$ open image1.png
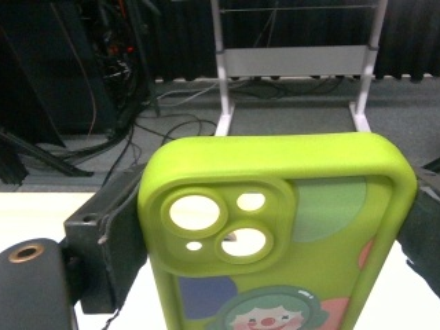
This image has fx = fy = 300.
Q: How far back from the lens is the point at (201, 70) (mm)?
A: 2127 mm
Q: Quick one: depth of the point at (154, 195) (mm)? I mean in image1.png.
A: 74 mm
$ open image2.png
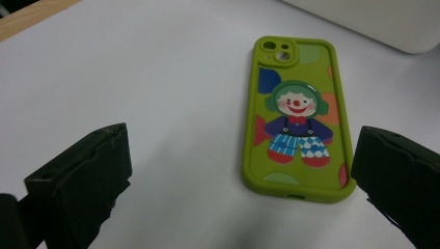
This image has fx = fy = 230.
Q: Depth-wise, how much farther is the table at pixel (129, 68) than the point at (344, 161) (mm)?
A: 69 mm
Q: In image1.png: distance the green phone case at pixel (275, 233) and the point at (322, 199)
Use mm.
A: 16 mm
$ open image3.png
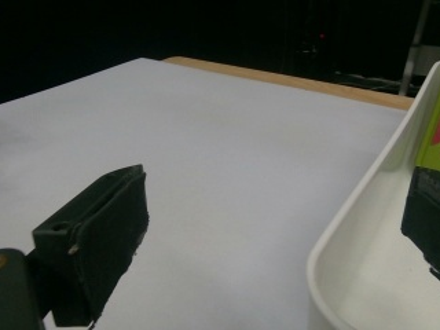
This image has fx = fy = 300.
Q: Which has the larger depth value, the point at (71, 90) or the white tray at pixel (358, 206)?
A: the point at (71, 90)
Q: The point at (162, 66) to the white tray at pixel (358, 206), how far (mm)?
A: 548 mm
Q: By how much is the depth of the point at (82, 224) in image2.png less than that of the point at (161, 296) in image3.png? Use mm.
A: 140 mm
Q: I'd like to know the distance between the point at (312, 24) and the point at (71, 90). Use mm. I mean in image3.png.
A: 1776 mm
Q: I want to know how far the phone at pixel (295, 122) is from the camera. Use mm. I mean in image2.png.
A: 170 mm
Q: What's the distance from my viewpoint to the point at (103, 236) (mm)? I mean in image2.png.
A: 144 mm
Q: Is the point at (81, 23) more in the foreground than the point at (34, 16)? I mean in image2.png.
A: yes
